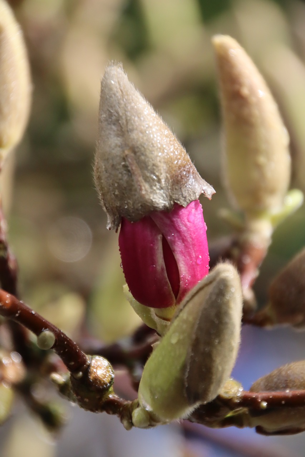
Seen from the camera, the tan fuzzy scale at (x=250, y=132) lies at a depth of 17.0cm.
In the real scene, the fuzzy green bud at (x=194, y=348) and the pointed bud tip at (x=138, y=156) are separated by 3.2cm, point to point.
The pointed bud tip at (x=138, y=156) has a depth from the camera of 12.1cm.
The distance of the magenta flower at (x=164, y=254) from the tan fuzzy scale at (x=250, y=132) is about 5.4cm.
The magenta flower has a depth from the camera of 12.6cm.
